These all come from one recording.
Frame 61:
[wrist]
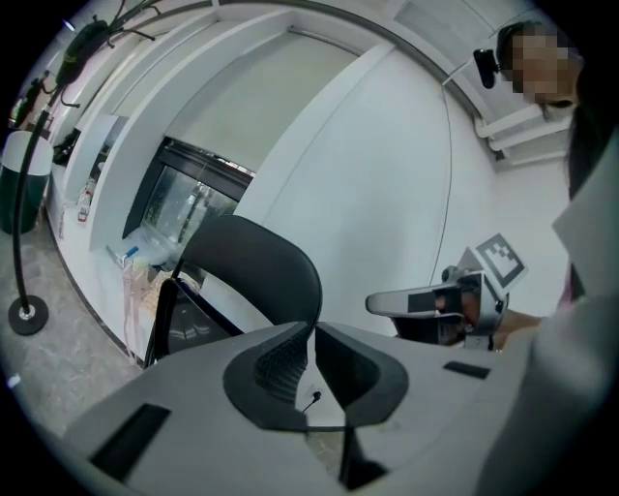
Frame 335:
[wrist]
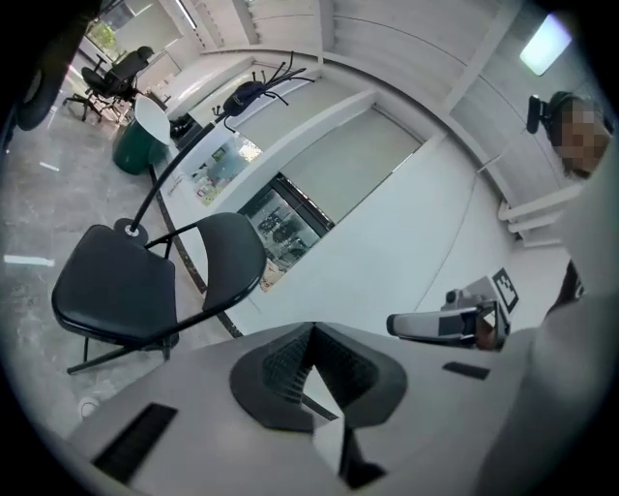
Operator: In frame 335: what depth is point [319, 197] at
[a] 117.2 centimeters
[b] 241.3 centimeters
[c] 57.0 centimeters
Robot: a
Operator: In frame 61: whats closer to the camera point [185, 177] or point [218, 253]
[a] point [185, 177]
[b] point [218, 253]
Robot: b
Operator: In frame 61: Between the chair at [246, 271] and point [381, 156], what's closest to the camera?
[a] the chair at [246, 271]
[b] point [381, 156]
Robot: a
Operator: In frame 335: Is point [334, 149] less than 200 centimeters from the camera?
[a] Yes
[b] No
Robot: a
